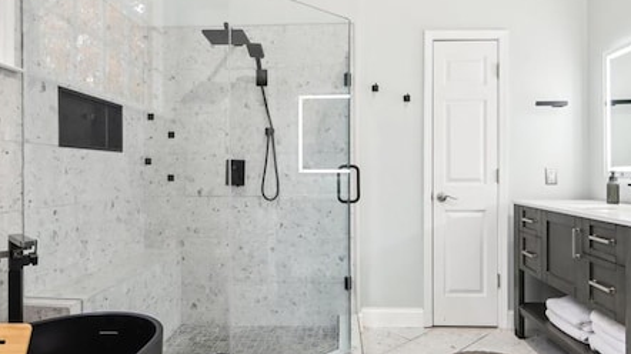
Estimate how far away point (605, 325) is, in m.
1.82
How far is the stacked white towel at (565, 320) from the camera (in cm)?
213.9
